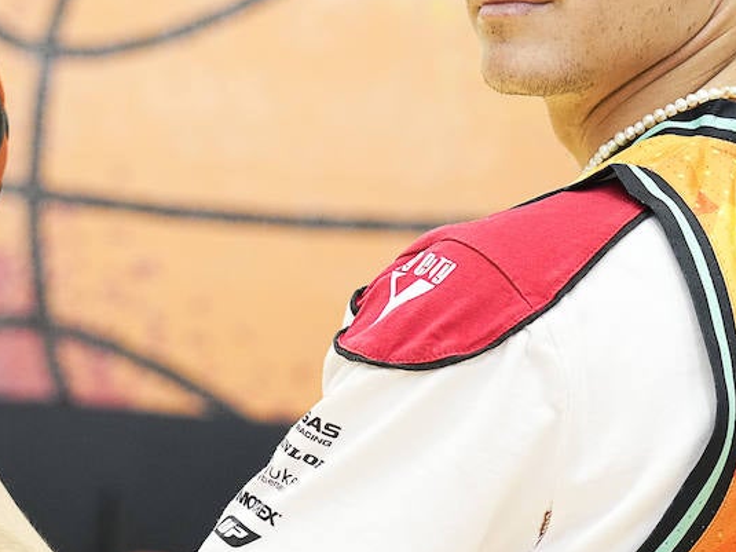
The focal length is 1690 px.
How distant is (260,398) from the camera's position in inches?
197

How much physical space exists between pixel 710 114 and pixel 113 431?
4053 millimetres

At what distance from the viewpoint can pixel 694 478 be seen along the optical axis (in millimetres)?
876

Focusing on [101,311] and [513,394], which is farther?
[101,311]

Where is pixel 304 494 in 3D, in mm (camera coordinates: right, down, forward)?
(-32, 110, 855)

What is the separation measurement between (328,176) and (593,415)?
4299mm

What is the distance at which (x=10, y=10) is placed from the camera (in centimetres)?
501

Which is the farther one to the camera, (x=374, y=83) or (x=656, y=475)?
(x=374, y=83)

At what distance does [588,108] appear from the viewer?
44.4 inches

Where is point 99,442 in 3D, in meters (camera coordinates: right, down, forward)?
(-0.78, 0.48, 4.90)

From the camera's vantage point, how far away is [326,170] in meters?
5.14

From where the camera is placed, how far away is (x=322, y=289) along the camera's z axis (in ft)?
16.7

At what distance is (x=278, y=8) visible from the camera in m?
5.16

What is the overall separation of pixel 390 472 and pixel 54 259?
4.22 meters

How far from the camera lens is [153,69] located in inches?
199

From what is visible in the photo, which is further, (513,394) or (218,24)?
(218,24)

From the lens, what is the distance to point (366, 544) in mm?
836

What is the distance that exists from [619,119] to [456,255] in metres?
0.29

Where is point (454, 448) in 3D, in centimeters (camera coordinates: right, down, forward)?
(4, 8, 83)

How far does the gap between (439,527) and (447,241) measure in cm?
15

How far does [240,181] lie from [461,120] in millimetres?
713
